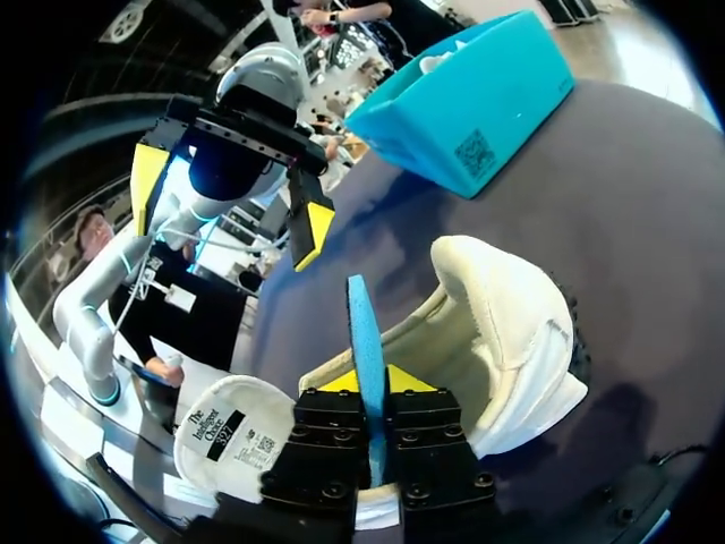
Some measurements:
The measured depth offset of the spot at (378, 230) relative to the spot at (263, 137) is 0.24 m.
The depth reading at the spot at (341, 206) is 0.59 m.
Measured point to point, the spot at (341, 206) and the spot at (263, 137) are 0.46 m apart.
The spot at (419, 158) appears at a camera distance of 0.27 m.
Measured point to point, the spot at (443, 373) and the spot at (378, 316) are 0.15 m apart.
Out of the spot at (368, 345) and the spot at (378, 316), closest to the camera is the spot at (368, 345).
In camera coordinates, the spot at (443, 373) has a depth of 0.13 m.
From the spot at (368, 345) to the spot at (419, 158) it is 0.26 m.
